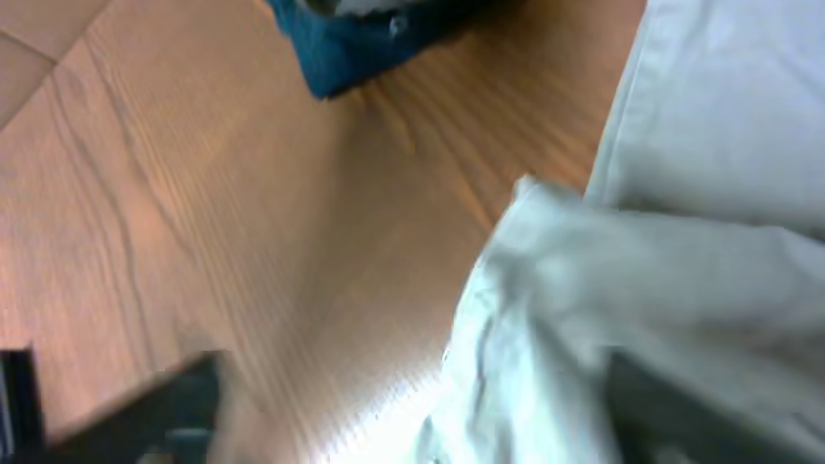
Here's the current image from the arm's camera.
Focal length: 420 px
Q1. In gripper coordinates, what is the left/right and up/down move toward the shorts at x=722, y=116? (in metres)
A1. 0.15 metres right, then 0.04 metres up

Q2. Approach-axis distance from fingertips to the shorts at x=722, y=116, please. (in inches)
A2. 5 inches

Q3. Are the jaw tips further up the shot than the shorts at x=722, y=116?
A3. no

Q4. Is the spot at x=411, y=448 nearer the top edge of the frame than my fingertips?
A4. no

